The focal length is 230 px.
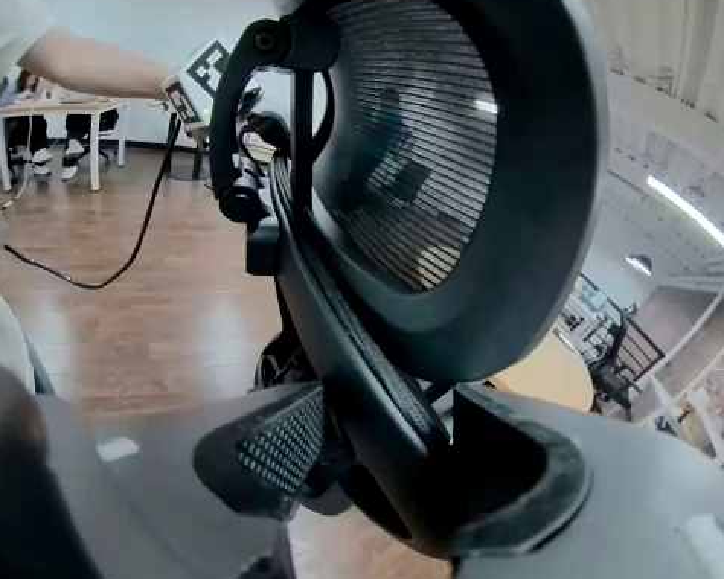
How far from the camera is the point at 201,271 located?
56.44 inches

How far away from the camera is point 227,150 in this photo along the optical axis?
232 mm

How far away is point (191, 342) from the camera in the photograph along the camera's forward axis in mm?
1083

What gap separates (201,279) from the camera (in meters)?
1.394

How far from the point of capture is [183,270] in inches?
53.73

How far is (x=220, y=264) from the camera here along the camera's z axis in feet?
5.126

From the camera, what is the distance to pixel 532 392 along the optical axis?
569 mm

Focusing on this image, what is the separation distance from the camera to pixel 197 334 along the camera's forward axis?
112.8cm
